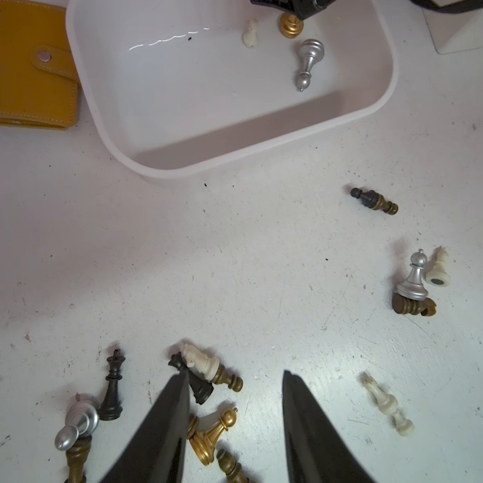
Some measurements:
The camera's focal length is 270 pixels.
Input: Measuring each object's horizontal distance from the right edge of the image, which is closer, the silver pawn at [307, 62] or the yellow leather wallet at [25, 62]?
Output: The silver pawn.
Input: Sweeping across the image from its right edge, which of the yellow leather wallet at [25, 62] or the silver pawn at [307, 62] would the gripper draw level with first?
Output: The silver pawn.
